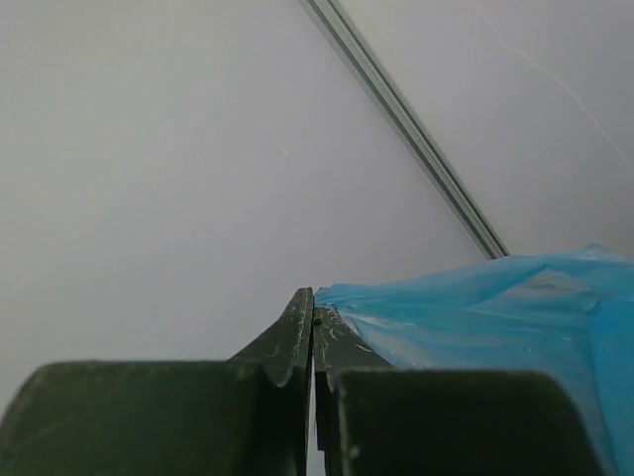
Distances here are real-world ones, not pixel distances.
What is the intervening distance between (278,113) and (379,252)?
234 millimetres

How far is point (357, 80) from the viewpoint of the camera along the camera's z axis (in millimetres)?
591

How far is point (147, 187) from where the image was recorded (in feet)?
1.372

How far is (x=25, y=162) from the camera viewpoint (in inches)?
14.48

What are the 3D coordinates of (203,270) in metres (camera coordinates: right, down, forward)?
(-0.130, 0.032, 0.437)

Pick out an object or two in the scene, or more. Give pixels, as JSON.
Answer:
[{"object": "bag", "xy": [475, 317]}]

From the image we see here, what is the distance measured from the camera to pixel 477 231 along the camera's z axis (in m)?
0.700

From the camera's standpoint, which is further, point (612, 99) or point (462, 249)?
point (462, 249)

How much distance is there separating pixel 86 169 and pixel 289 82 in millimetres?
278

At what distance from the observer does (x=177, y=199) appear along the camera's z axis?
0.432 metres

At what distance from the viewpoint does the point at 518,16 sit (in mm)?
468

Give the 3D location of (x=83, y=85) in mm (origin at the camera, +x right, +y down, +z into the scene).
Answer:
(-245, -163, 399)

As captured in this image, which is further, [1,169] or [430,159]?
[430,159]

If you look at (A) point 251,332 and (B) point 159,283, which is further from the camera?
(A) point 251,332

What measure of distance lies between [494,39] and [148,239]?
49.5 cm

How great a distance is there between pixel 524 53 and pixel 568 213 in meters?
0.281

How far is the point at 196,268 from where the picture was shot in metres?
0.434

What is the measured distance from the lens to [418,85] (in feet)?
1.931
